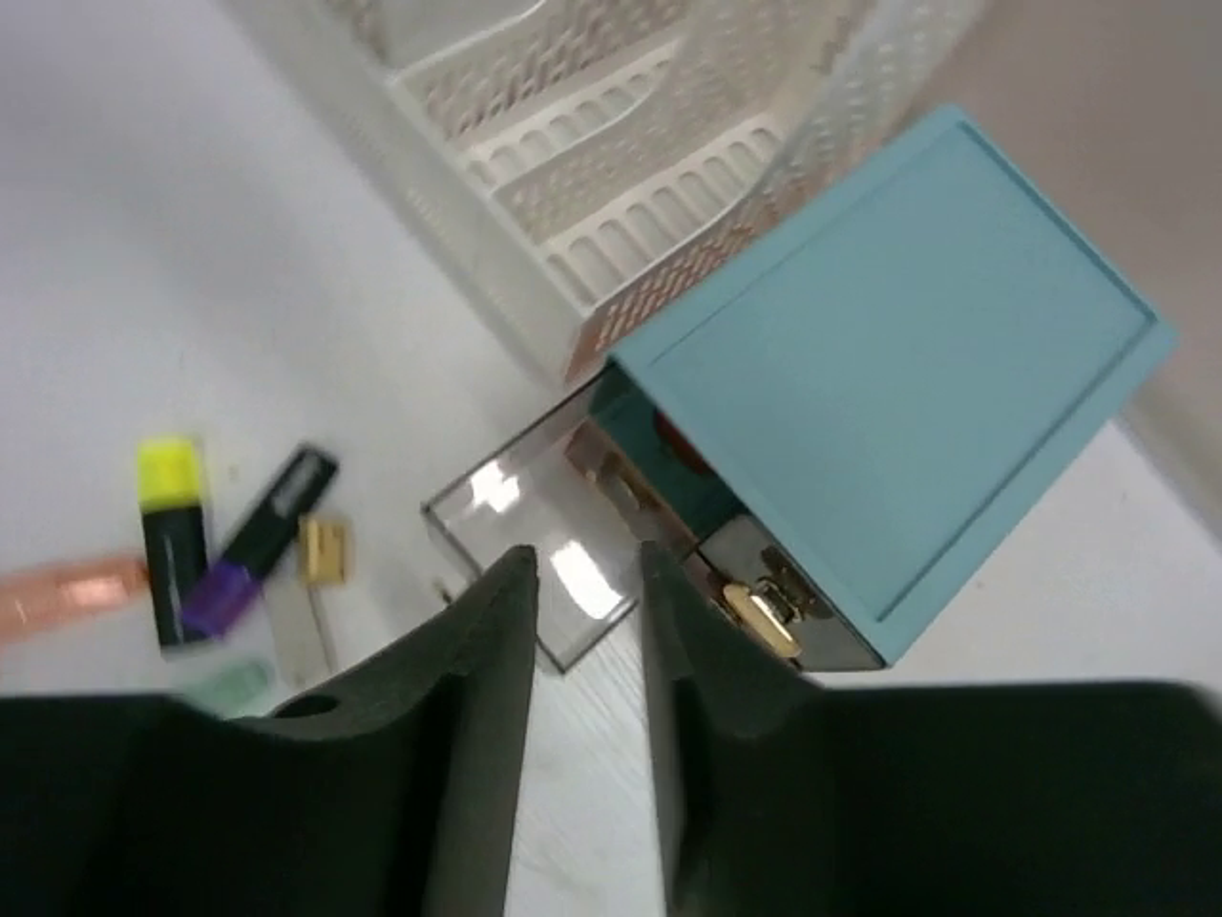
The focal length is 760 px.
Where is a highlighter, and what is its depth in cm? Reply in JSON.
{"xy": [231, 583], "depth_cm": 35.9}
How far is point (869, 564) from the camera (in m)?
0.291
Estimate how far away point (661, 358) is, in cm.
29.9
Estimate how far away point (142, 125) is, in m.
0.440
